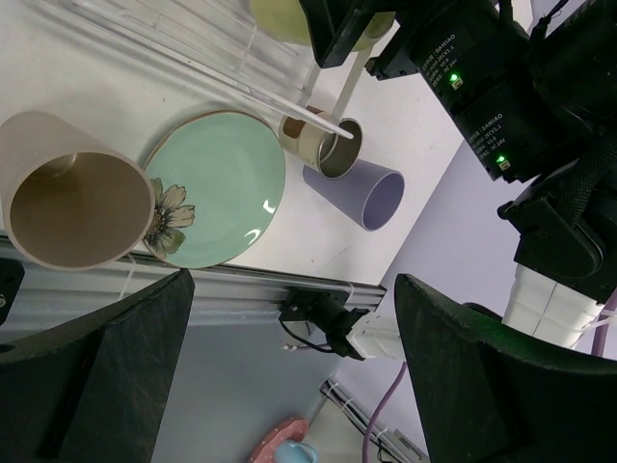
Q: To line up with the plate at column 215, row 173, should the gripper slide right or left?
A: left
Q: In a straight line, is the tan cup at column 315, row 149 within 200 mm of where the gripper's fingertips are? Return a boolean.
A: false
